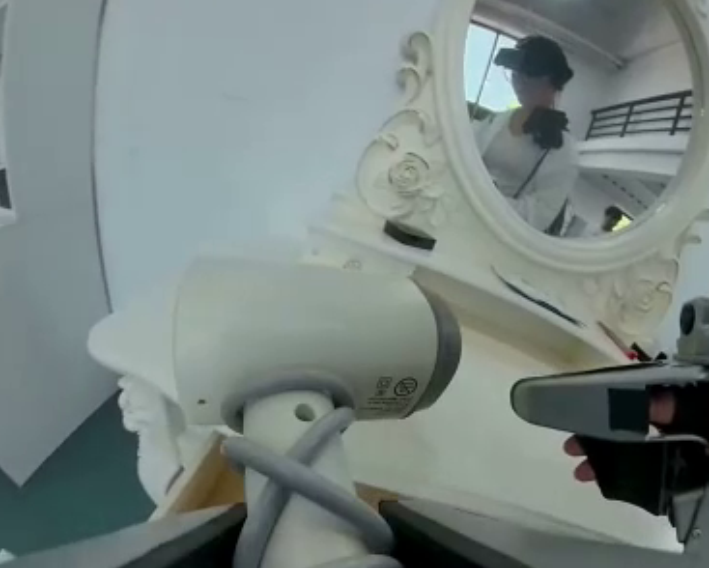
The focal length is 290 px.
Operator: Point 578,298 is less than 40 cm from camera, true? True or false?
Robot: False
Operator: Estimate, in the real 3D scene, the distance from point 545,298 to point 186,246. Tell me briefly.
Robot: About 75.0 cm, straight-line.
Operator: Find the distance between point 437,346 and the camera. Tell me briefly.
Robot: About 12.8 cm.
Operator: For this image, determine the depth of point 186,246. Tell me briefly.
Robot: It's roughly 65.4 cm from the lens.
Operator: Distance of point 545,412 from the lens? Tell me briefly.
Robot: About 14.1 cm.
